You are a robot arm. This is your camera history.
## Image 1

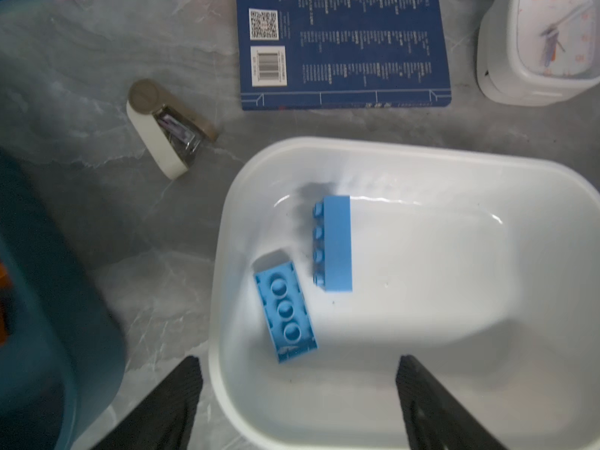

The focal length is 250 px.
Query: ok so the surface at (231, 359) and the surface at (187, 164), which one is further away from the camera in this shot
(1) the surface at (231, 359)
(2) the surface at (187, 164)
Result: 2
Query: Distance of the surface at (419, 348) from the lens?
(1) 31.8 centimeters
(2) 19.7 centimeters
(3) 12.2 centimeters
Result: 2
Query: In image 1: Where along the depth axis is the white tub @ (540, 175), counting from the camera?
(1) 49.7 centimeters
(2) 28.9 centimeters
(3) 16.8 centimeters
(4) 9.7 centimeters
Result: 3
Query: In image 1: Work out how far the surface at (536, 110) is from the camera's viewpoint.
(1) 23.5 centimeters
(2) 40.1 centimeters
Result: 1
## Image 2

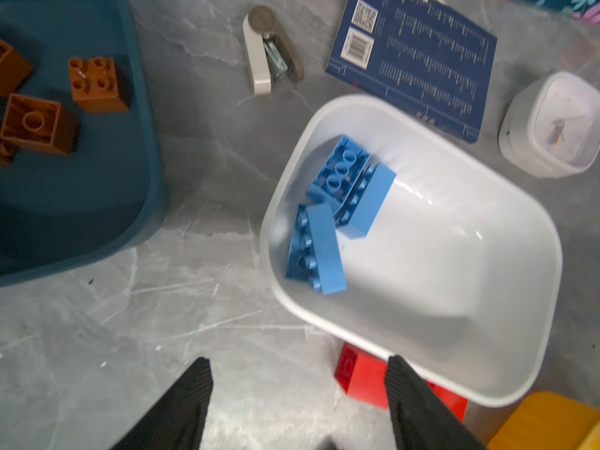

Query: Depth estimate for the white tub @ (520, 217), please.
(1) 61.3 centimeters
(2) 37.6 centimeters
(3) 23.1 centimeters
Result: 3
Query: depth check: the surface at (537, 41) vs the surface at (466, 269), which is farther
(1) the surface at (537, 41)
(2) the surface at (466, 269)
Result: 1
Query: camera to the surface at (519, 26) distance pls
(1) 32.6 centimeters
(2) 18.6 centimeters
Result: 1
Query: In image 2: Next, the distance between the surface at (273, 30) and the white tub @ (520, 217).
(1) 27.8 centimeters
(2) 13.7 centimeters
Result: 1
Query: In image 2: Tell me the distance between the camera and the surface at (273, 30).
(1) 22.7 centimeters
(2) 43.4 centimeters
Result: 1
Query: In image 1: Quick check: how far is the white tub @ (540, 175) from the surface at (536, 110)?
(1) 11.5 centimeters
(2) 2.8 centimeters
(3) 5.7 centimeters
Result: 1
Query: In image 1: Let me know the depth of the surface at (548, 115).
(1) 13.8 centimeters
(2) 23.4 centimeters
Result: 2
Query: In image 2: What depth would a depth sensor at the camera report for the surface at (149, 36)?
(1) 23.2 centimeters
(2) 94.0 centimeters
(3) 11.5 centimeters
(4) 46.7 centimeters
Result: 1
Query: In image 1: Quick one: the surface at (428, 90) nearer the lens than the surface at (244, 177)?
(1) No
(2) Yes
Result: 1
